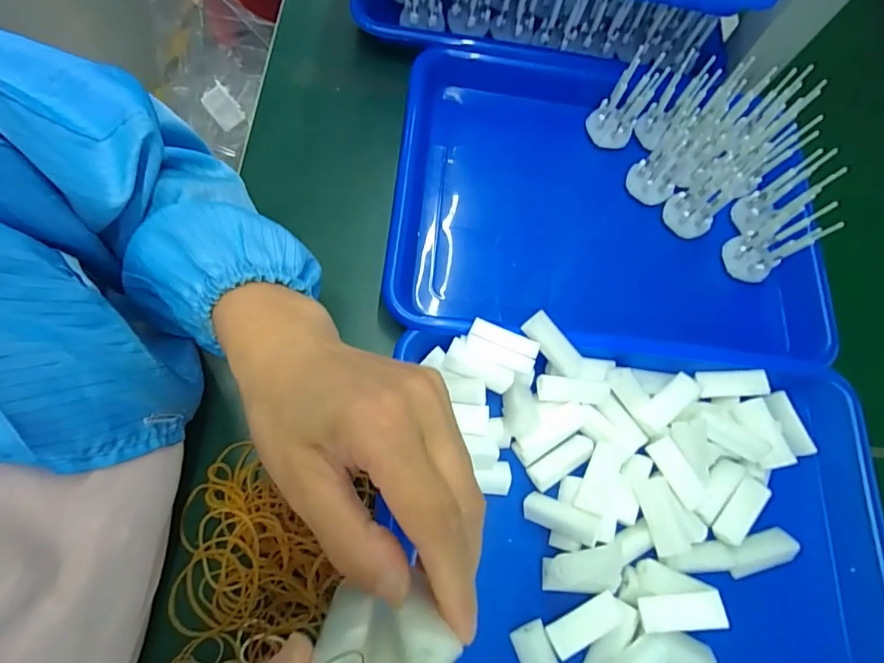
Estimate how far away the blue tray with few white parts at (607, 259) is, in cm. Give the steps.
Edge pixels: (389, 222), (826, 278)
Real span ~ 35.8 cm
Span in the image = sqrt((826 - 389)**2 + (278 - 222)**2) = 441 px
Focal length ~ 480 px
Distance = focal length * real span / span in the image = 480 * 35.8 / 441 = 39.0 cm
